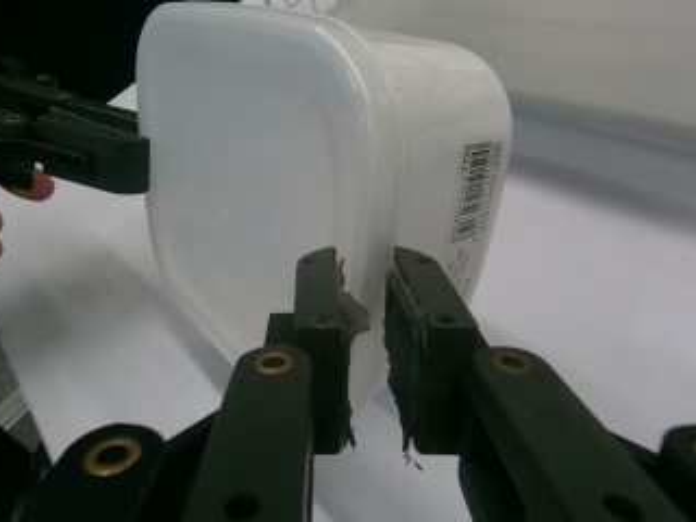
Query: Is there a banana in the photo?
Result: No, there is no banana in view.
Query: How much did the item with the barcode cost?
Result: Can't tell from the photo.
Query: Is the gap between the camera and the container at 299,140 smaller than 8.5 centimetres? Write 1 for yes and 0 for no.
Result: 0
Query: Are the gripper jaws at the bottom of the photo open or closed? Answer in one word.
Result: Open
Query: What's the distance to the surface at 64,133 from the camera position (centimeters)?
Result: 17.0 centimetres.
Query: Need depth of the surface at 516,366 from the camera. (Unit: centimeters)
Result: 7.3 centimetres.
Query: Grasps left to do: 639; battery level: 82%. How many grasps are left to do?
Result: There are 639 grasps left to do.
